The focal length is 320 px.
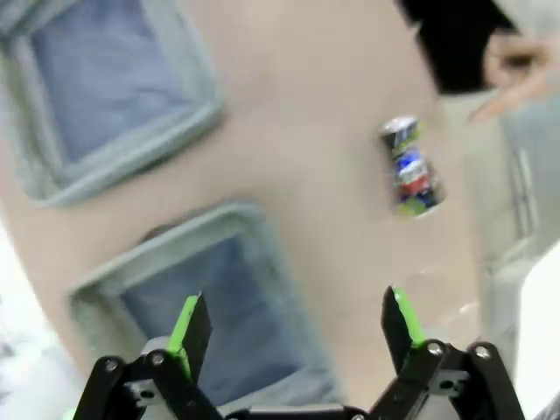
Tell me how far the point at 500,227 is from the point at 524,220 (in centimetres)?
19.6

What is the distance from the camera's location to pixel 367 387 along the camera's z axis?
0.418 metres

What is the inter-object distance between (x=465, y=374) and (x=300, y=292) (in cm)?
30.3

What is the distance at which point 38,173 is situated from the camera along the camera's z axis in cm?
27.2

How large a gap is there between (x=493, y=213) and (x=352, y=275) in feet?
4.936

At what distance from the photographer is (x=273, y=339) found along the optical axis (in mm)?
372

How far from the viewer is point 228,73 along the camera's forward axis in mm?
340

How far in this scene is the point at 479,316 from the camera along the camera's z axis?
0.447m

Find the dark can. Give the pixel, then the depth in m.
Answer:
(411, 166), 0.341 m

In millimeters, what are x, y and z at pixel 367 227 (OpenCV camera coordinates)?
(111, 11, 388)

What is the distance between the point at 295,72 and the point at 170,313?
319 mm

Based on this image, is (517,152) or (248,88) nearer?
(248,88)

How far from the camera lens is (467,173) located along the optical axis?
1.390m

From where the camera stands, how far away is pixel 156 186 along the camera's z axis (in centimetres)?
33.9

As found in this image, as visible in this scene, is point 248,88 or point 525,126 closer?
point 248,88

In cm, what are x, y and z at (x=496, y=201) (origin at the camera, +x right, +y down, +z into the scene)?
(118.4, -8.8, 144.7)

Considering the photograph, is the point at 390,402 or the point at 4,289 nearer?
the point at 390,402

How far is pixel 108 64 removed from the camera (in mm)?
309
